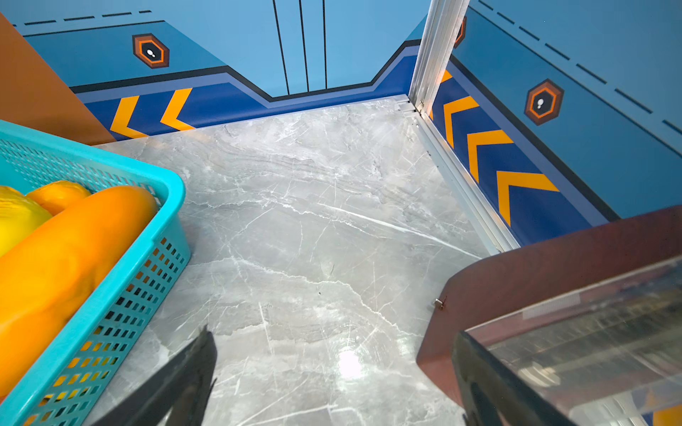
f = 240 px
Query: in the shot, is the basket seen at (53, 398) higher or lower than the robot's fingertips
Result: Lower.
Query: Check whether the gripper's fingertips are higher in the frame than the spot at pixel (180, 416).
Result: Yes.
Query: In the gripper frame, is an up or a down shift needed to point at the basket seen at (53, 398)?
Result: Down.
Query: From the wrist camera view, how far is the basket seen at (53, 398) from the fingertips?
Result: 22.5 cm.
